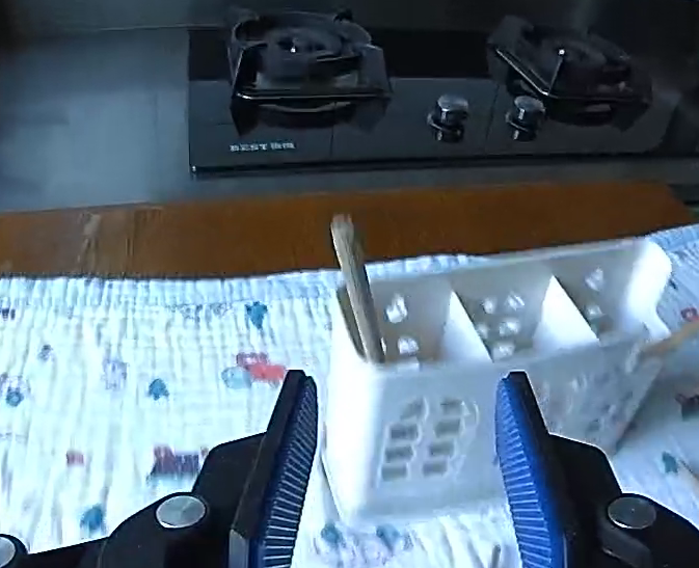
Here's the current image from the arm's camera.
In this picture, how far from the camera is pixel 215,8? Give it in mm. About 959 millimetres.
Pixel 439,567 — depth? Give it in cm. 33.9 centimetres from the camera.
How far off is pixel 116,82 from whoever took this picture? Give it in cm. 79.3 centimetres from the camera.
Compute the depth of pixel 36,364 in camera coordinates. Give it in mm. Pixel 36,364 sits about 421 millimetres away.
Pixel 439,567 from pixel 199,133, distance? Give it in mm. ~539 millimetres
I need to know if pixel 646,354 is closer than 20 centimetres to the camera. No.
